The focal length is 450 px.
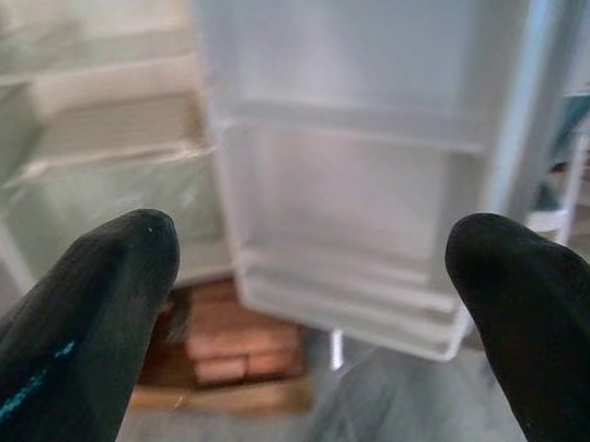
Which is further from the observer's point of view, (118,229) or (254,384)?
(254,384)

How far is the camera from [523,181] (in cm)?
44.7

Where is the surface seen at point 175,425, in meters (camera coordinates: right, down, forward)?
(-0.238, 0.405, 0.883)

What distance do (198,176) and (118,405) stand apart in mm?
788

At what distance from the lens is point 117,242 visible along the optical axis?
75 millimetres

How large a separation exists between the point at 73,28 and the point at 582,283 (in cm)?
101.3

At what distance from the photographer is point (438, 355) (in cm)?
62.3

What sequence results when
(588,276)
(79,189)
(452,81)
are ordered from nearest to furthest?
(588,276)
(452,81)
(79,189)

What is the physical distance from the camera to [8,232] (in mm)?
733

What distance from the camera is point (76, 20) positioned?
0.855 m

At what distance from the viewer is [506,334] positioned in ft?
0.271

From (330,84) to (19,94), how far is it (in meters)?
0.643

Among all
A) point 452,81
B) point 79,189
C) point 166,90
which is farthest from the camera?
point 166,90

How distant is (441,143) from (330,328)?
0.361m

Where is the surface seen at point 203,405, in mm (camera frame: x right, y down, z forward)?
(-186, 371, 895)

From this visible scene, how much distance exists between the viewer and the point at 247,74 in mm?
555

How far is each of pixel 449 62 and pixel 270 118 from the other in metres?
0.207

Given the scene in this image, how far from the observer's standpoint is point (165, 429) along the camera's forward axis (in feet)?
2.881

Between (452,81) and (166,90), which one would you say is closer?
(452,81)

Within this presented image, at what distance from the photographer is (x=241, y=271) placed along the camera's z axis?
2.327ft

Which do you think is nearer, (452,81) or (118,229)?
(118,229)

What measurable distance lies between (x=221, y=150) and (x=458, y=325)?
1.240 ft

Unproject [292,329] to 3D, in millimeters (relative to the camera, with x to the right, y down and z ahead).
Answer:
(-6, 203, 835)
